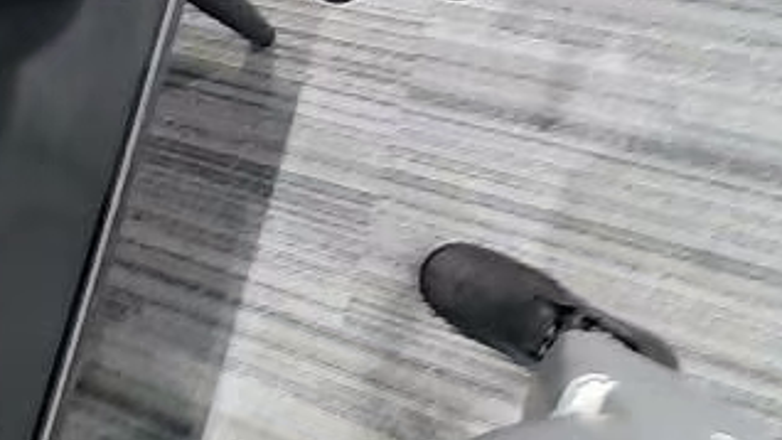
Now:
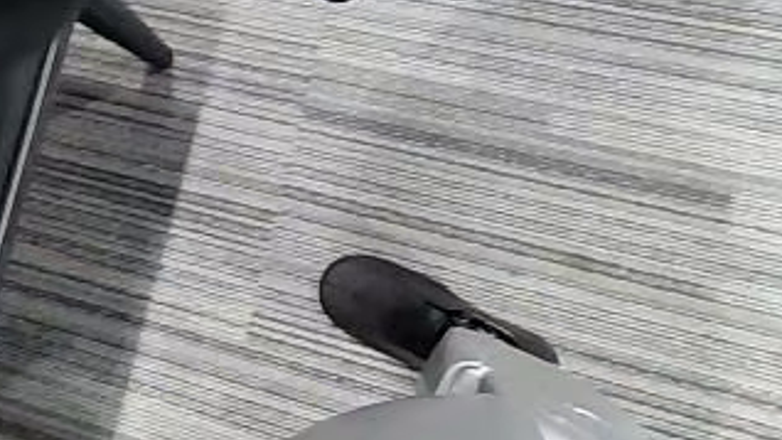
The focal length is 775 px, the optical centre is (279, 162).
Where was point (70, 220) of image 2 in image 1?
[171, 197]
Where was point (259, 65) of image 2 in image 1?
[363, 43]
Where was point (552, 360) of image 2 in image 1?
[673, 364]
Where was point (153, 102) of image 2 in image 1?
[255, 80]
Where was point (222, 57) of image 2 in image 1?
[325, 35]
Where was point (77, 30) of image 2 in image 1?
[184, 8]
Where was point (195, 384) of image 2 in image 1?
[291, 366]
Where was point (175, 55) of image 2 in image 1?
[278, 33]
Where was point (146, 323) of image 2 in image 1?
[243, 303]
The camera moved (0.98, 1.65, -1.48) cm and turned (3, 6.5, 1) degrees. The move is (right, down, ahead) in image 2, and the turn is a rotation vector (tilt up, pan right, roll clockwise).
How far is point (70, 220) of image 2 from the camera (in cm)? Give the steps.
In image 1: (171, 197)
Lens distortion: small
Corrected for the turn = (171, 197) rotated by (-3, -6.5, -1) degrees = (80, 242)
Disparity in y = 242 - 220 = 22 px
Pixels from centre = 242 - 162 = 80 px
Depth = (focal length * move down - pixels from centre * move ahead) / disparity = (775 * 1.65 - 80 * (-1.48)) / 22 = (1278.75 - (-118.4)) / 22 = 1397.15 / 22 = 63.5 cm
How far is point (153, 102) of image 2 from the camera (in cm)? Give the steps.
In image 1: (255, 80)
Lens distortion: small
Corrected for the turn = (255, 80) rotated by (-3, -6.5, -1) degrees = (165, 121)
Disparity in y = 121 - 102 = 19 px
Pixels from centre = 121 - 162 = -41 px
Depth = (focal length * move down - pixels from centre * move ahead) / disparity = (775 * 1.65 - (-41) * (-1.48)) / 19 = (1278.75 - 60.68) / 19 = 1218.07 / 19 = 64.1 cm
